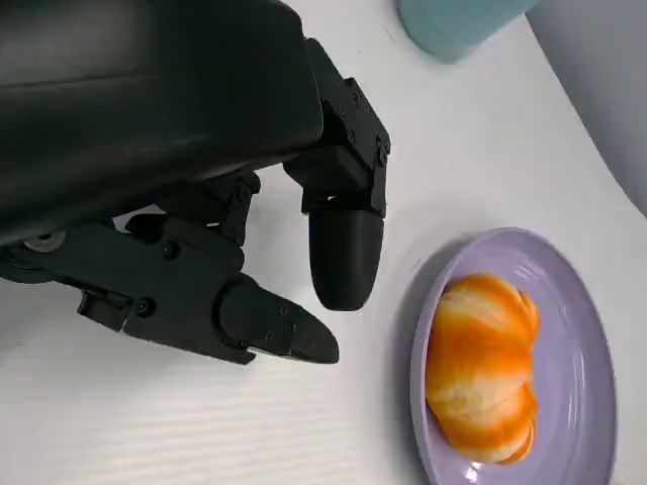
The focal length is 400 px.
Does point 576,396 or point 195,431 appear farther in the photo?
point 576,396

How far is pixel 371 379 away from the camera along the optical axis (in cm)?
21.5

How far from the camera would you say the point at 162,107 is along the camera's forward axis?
0.062m

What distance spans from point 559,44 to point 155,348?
1.490 ft

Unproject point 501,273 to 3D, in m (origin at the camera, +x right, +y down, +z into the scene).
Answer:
(0.120, 0.020, 0.276)

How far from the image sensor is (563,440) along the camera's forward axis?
0.279 meters

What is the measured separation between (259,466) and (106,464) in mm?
62

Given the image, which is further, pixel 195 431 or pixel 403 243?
pixel 403 243

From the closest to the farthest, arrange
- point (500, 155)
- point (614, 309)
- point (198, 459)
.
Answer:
point (198, 459) < point (500, 155) < point (614, 309)

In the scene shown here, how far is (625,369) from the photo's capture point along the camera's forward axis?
35.2 centimetres

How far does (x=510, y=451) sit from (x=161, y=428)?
17.0cm

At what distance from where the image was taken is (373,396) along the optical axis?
0.700ft

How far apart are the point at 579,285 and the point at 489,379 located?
146 millimetres

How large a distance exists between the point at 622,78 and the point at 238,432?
0.452 metres

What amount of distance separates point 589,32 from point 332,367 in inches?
15.74

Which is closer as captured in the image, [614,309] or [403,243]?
[403,243]

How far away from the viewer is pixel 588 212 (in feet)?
1.209

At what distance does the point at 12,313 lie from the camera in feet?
0.462

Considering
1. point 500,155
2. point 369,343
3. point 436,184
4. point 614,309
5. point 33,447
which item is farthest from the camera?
point 614,309

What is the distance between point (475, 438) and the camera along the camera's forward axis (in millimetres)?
203

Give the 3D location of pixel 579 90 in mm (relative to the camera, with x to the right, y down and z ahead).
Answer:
(260, -160, 409)

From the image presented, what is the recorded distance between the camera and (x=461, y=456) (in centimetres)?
23.0

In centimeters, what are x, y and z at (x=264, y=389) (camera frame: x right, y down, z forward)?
(-3.0, 6.7, 18.3)
